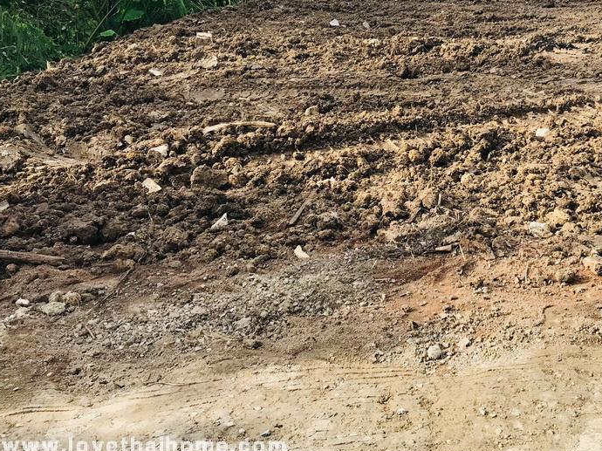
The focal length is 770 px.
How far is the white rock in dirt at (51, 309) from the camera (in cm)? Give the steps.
Edges: (40, 310), (66, 307)
Actual span ≈ 10.4 cm
Span in the image = √((66 − 40)² + (310 − 307)²) = 26 px
Distance from the camera = focal length × actual span ÷ span in the image = 770 × 10.4 ÷ 26 = 308.0 cm
